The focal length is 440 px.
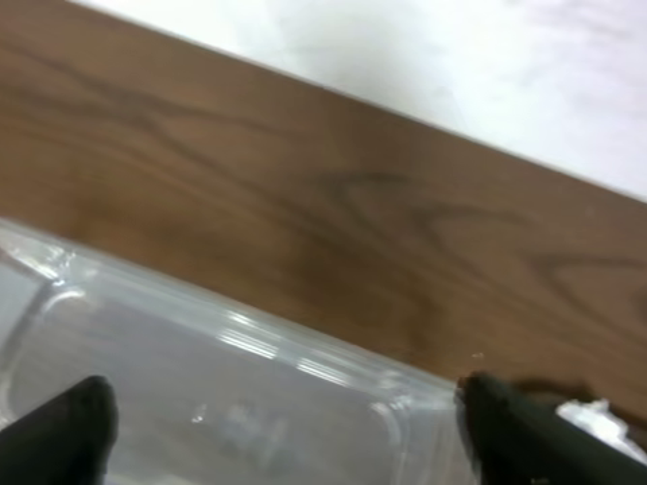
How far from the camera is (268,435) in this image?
315mm

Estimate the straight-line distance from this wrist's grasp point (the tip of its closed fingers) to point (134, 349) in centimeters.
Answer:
26.9

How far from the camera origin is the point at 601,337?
0.389m

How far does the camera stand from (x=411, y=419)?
0.336 m

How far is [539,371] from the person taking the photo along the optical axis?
369 millimetres

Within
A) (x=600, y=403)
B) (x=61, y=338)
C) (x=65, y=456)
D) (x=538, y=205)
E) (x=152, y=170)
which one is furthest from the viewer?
(x=538, y=205)

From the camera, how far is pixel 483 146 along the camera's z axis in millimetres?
448

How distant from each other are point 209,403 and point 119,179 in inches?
8.30

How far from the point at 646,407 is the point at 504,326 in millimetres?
122

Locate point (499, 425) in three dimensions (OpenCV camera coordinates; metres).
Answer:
(0.031, 0.033, 0.081)

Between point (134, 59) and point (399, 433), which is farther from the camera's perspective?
point (134, 59)

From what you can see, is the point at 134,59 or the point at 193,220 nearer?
the point at 193,220

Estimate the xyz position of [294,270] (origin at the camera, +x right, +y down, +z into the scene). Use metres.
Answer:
(-0.026, 0.024, 0.373)

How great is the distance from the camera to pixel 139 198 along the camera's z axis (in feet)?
1.226

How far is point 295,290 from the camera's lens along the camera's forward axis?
1.202ft

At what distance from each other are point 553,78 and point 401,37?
126 millimetres

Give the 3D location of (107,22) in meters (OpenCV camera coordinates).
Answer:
(-0.231, -0.235, 0.445)

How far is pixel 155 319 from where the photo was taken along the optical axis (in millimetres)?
332

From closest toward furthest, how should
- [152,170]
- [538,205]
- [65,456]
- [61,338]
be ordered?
[65,456] < [61,338] < [152,170] < [538,205]

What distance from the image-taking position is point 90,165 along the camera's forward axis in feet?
1.241

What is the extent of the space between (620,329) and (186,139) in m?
0.418

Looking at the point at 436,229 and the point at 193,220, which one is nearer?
the point at 193,220

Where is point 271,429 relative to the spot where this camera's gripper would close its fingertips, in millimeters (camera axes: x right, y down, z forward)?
(-29, 103, 222)

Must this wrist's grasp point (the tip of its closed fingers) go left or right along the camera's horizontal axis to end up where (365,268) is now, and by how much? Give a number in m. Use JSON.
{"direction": "right", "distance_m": 0.045}

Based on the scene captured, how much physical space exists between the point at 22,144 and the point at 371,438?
1.287 ft

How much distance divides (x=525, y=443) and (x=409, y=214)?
0.343 metres

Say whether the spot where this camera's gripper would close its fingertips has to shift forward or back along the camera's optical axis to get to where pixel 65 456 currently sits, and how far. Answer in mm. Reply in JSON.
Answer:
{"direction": "back", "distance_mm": 22}
